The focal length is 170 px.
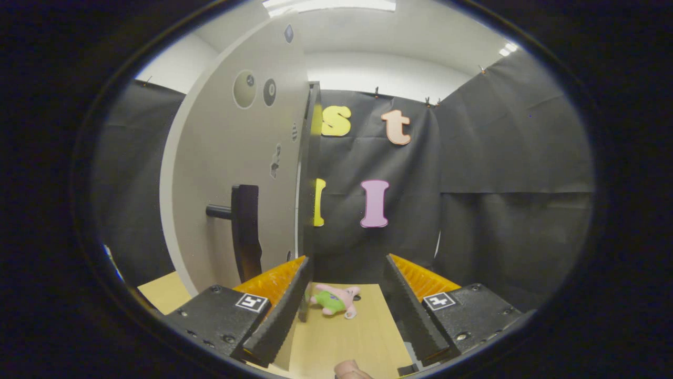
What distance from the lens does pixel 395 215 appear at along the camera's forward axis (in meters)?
0.958

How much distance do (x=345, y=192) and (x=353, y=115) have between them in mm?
570

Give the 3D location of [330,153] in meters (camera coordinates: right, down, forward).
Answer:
(-0.066, -0.261, 0.997)

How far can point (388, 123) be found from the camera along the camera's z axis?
963 mm

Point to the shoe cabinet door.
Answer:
(236, 173)

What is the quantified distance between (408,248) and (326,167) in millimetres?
764

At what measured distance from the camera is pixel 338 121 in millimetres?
989

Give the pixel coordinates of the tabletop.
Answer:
(347, 331)

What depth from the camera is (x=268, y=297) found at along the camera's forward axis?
0.078 meters

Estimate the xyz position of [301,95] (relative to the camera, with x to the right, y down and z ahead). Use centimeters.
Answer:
(-10.9, -30.2, 38.3)

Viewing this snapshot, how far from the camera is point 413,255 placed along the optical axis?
3.051 feet

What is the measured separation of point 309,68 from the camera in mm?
1045

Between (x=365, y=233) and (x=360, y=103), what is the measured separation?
3.140ft

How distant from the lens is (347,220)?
3.209ft

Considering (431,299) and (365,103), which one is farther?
(365,103)

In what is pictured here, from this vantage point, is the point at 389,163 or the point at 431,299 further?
the point at 389,163

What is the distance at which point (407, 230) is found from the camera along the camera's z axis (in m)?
0.947

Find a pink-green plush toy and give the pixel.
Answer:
[335,301]

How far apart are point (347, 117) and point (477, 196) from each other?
3.033 feet

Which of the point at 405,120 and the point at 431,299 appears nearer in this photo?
the point at 431,299
